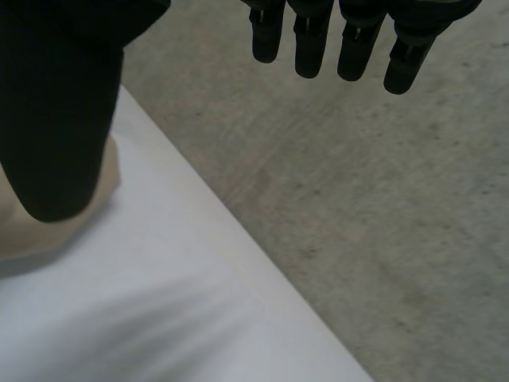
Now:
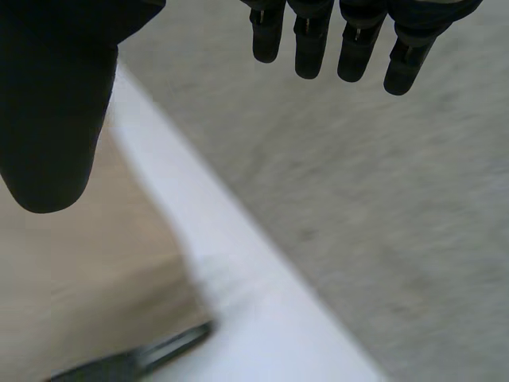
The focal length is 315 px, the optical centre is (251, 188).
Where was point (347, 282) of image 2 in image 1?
[348, 300]
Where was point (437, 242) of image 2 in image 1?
[432, 258]
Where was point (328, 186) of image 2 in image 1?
[328, 206]
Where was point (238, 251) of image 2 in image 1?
[244, 265]
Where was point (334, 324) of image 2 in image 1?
[336, 341]
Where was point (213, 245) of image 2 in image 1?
[222, 258]
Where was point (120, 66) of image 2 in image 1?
[127, 93]
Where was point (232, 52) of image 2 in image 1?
[237, 83]
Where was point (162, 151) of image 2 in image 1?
[170, 170]
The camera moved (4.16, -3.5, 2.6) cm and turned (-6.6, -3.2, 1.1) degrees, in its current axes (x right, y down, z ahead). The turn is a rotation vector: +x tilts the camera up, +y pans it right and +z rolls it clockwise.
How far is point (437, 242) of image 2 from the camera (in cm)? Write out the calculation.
In image 1: (432, 258)
Lens distortion: small
Without the rotation = (432, 258) rotated by (6.6, 3.2, -1.1) degrees = (454, 219)
Shift in y = 219 - 242 = -23 px
Pixels from centre = 219 - 188 = 31 px
Depth = (focal length * move down - pixels from centre * move ahead) / shift = (315 * (-3.5) - 31 * 2.6) / (-23) = (-1102.5 - 80.6) / (-23) = -1183.1 / (-23) = 51.4 cm
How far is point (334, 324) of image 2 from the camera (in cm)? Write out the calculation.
In image 1: (336, 341)
Lens distortion: small
Without the rotation = (336, 341) rotated by (6.6, 3.2, -1.1) degrees = (353, 299)
Shift in y = 299 - 324 = -25 px
Pixels from centre = 299 - 188 = 111 px
Depth = (focal length * move down - pixels from centre * move ahead) / shift = (315 * (-3.5) - 111 * 2.6) / (-25) = (-1102.5 - 288.6) / (-25) = -1391.1 / (-25) = 55.6 cm
